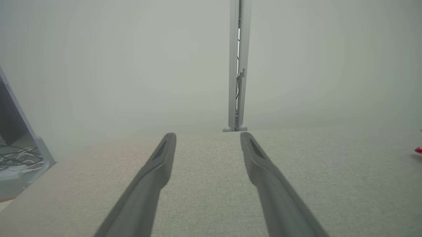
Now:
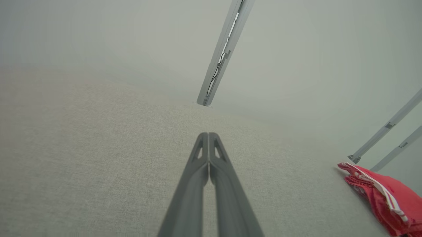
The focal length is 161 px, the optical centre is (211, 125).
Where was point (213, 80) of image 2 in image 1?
[237, 98]
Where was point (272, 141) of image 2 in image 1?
[324, 148]
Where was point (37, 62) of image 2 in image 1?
[90, 137]
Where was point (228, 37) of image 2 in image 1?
[237, 57]
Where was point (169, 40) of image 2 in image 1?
[186, 81]
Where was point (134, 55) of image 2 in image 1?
[161, 105]
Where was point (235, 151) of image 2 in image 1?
[287, 175]
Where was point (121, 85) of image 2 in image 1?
[159, 140]
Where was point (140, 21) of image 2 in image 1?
[158, 76]
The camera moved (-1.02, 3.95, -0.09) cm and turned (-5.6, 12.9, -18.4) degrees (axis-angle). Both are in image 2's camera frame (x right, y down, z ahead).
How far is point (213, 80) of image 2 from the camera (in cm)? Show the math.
Same point in image 1: (237, 98)
Lens distortion: small
Corrected for the turn = (237, 98) rotated by (5.6, -12.9, 18.4) degrees = (211, 86)
Shift in y = 86 − 80 = 6 px, too small to triangulate
Depth ≈ 72.8 cm
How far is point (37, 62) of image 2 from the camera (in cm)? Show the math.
Same point in image 1: (90, 137)
Lens distortion: too large to triangulate
Depth ≈ 61.5 cm
